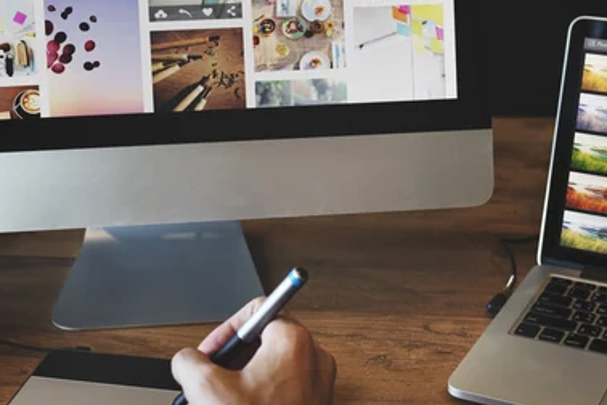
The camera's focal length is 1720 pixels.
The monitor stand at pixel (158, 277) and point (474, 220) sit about 1 foot from each other.
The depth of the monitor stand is 5 feet.
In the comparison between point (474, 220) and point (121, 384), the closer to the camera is point (121, 384).
